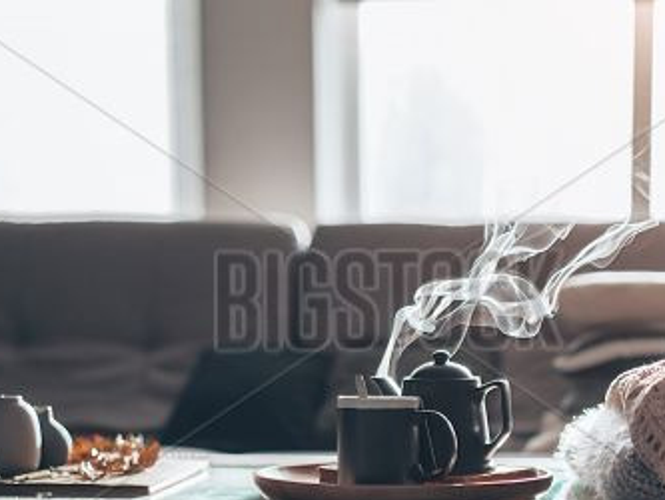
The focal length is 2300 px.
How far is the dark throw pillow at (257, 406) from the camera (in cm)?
380.9
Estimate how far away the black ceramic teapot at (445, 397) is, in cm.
246.2
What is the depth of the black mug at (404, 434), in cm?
240.0
